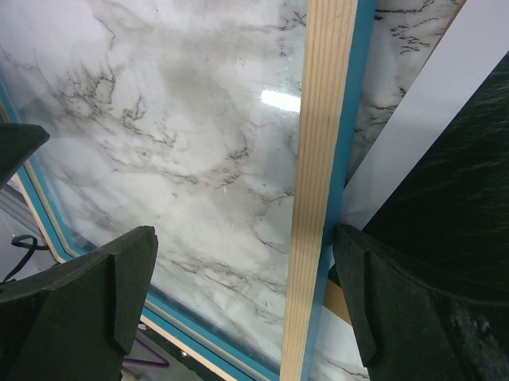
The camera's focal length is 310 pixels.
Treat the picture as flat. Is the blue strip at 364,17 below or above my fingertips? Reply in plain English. The blue strip at 364,17 appears above the fingertips in the picture.
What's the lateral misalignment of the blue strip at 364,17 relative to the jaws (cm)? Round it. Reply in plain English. The left/right displacement of the blue strip at 364,17 relative to the tool tip is 4 cm right.
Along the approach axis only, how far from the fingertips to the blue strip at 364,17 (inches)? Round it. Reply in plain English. The forward offset of the blue strip at 364,17 from the gripper's fingertips along the approach axis is 1 in.
